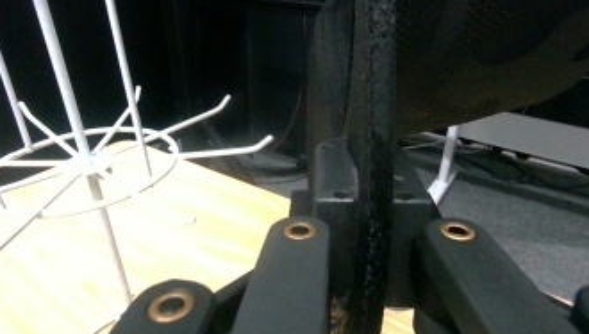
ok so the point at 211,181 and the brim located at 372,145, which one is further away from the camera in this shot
the point at 211,181
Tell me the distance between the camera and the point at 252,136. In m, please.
1.866 m
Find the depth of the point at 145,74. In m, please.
1.503 m
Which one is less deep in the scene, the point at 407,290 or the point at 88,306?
the point at 407,290
